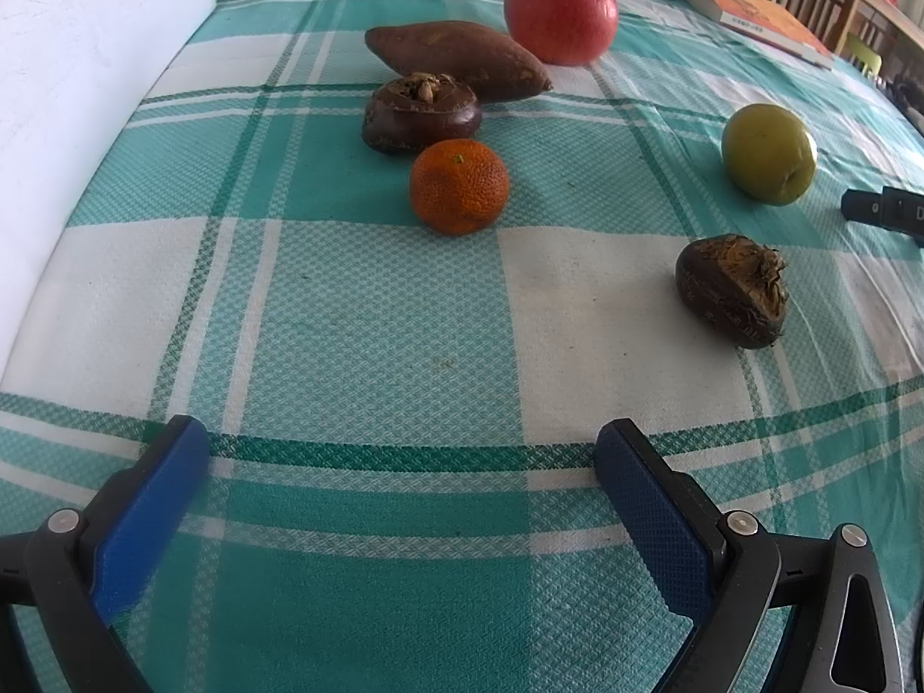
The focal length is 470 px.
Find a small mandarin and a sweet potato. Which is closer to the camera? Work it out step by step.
Small mandarin: pixel (460, 185), depth ≈ 13.8 cm
Sweet potato: pixel (456, 59), depth ≈ 18.2 cm
Comparison: 13.8 < 18.2
Answer: small mandarin
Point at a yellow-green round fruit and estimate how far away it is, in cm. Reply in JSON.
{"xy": [769, 153], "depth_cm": 14.8}
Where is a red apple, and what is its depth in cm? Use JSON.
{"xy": [560, 11], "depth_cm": 20.5}
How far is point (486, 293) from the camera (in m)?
0.139
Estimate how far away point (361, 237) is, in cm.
15.2
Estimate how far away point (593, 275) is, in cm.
14.2
